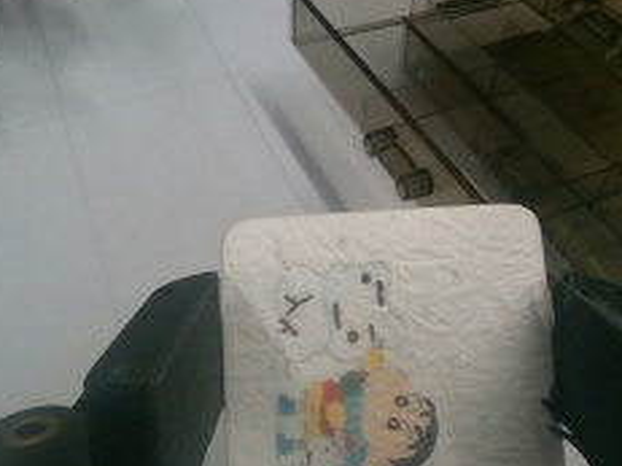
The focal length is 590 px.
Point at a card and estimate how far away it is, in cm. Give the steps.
Position in the image: (394, 445)
Edge pixels: (226, 386), (551, 368)
Apparent size = sqrt((551 - 226)^2 + (386 - 368)^2) = 325 px
True size ≈ 4.9 cm
Depth = focal length * true size / apparent size = 590 * 4.9 / 325 = 8.9 cm
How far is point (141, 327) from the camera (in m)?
0.08
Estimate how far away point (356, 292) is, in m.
0.09
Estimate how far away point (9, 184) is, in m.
0.28
